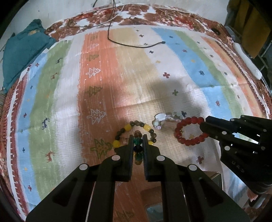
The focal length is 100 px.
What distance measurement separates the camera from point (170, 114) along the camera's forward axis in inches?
8.70

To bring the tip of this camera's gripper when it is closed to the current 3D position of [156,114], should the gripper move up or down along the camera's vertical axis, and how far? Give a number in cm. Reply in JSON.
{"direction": "up", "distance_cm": 3.1}

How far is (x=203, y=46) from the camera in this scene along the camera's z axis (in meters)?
0.386

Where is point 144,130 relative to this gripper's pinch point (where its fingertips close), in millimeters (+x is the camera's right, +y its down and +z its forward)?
(14, 0, 73)

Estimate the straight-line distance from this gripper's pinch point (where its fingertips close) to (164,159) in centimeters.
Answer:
6.1

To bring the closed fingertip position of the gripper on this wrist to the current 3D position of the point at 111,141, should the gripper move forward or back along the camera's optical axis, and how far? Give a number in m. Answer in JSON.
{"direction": "forward", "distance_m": 0.057}

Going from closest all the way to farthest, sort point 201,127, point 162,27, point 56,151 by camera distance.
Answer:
point 201,127, point 56,151, point 162,27

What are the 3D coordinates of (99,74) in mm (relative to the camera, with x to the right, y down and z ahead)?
(-99, -97, 247)

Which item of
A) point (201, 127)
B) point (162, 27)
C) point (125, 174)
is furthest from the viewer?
point (162, 27)

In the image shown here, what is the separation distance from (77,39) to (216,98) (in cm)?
57.4

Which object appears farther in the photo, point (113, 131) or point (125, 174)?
point (113, 131)

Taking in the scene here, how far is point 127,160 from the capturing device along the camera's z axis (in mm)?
75

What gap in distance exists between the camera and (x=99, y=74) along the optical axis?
24.8cm

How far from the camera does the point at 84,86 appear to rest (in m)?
0.229

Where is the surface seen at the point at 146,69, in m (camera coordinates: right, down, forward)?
(0.023, -0.114, 0.264)

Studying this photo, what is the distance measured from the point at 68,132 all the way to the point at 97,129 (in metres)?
0.068

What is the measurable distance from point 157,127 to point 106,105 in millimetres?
116

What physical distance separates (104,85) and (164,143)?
187 millimetres

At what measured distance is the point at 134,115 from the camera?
0.701 ft

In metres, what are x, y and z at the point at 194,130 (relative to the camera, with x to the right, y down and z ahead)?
(0.131, 0.040, 0.211)

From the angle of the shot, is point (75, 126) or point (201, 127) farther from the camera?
point (75, 126)

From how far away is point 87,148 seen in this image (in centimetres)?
17.5

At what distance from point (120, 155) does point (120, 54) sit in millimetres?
294

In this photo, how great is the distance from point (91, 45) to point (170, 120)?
1.202 feet

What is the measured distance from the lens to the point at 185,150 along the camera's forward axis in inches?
7.60

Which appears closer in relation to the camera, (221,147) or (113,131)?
(221,147)

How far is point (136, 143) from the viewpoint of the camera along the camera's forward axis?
11.0cm
